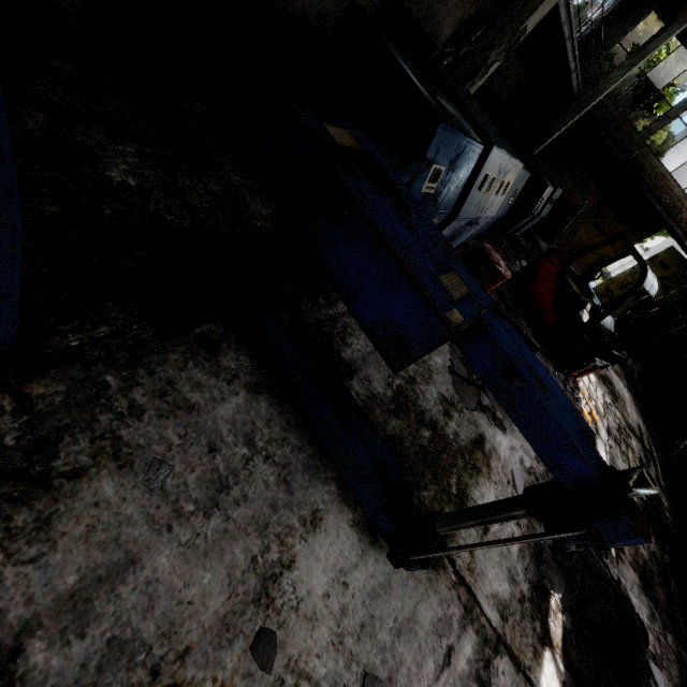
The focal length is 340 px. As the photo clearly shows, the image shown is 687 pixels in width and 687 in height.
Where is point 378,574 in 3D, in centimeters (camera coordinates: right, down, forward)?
(25, 166, 247)

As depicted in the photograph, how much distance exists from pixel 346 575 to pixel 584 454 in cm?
168

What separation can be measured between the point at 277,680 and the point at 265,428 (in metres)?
1.35

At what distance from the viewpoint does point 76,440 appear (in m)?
1.76

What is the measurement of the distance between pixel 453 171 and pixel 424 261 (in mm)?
2962

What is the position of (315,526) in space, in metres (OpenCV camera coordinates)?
(-0.19, 1.25, 2.34)

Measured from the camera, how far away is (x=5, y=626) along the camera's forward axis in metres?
1.34

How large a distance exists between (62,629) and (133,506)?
1.64ft

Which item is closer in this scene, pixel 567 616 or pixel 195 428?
pixel 195 428

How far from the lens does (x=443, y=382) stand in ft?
14.2

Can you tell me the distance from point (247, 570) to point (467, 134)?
410 cm

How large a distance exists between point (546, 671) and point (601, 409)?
722 centimetres

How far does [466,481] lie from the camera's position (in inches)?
144

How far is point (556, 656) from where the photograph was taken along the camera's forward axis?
10.6ft

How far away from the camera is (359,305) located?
1.32m

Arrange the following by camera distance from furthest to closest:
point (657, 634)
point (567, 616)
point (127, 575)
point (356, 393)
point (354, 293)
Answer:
point (657, 634) → point (567, 616) → point (356, 393) → point (127, 575) → point (354, 293)

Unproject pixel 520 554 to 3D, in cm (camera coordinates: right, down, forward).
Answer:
(186, 223, 363)

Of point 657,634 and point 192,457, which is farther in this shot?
point 657,634

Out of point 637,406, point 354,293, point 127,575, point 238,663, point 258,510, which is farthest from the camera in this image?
point 637,406

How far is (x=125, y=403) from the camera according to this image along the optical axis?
77.9 inches

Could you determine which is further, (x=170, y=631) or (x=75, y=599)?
(x=170, y=631)

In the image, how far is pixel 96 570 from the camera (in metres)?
1.58

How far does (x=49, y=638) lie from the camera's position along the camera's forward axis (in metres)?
1.40
